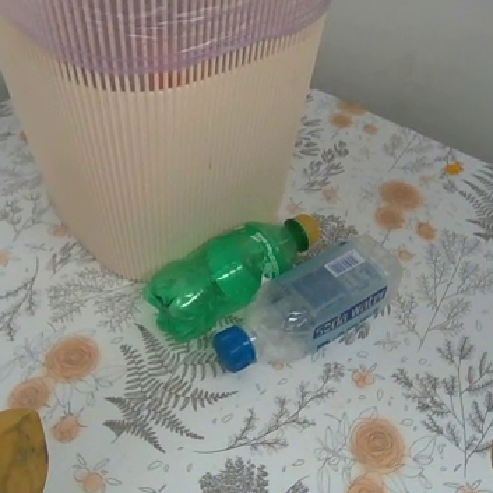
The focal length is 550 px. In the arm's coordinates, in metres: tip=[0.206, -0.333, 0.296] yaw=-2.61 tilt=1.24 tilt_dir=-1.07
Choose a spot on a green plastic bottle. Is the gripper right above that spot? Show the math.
Green plastic bottle: pixel (212, 284)
Spot straight below the gripper: below the image
Gap right in the image ~ -0.022 m
Gap up in the image ~ 0.230 m
Image right, in the arm's axes = (cos(yaw), sin(yaw)) = (cos(-2.61), sin(-2.61)) = (-0.862, -0.507)
Image up, in the arm's axes = (-sin(yaw), cos(yaw)) = (0.507, -0.862)
Move = gap right * image right + gap up * image up = -0.022 * (-0.862, -0.507) + 0.230 * (0.507, -0.862) = (0.136, -0.187) m
Goal = tip + move = (0.206, -0.333) + (0.136, -0.187) = (0.342, -0.520) m
Length of the move = sqrt(0.136**2 + (-0.187)**2) = 0.231 m
Lined up (within 0.02 m)? 0.231 >= 0.02, so no
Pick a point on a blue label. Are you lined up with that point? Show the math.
Blue label: pixel (373, 299)
Spot straight below the gripper: below the image
Gap right in the image ~ 0.105 m
Gap up in the image ~ 0.232 m
Image right, in the arm's axes = (cos(yaw), sin(yaw)) = (cos(-2.61), sin(-2.61)) = (-0.862, -0.507)
Image up, in the arm's axes = (-sin(yaw), cos(yaw)) = (0.507, -0.862)
Move = gap right * image right + gap up * image up = 0.105 * (-0.862, -0.507) + 0.232 * (0.507, -0.862) = (0.027, -0.253) m
Goal = tip + move = (0.206, -0.333) + (0.027, -0.253) = (0.233, -0.586) m
Length of the move = sqrt(0.027**2 + (-0.253)**2) = 0.254 m
Lined up (within 0.02 m)? 0.254 >= 0.02, so no
